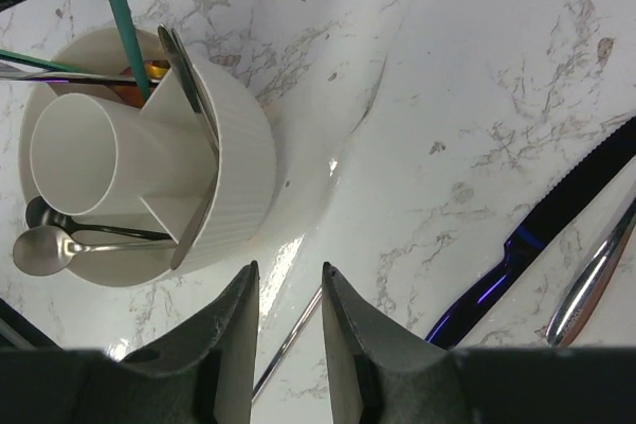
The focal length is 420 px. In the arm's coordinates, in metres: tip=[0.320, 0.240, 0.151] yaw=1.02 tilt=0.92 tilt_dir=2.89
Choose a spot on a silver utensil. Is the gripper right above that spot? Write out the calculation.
Silver utensil: at (574, 312)
Spot straight below the gripper: (366, 247)
Offset right in the picture ≈ 0.120 m
Offset up in the picture ≈ -0.034 m
Picture right, in the arm's axes = (cos(yaw), sin(yaw)) = (cos(1.02), sin(1.02)) = (0.523, 0.852)
Picture up, in the arm's axes = (-sin(yaw), cos(yaw)) = (-0.852, 0.523)
Move = offset right × picture right + offset up × picture up = 0.120 × (0.523, 0.852) + (-0.034) × (-0.852, 0.523) = (0.092, 0.084) m
New position = tip + move = (0.320, 0.240) + (0.092, 0.084) = (0.412, 0.324) m
Distance to move = √(0.092² + 0.084²) = 0.125 m
Lined up (within 0.02 m)? 0.125 ≥ 0.02, so no
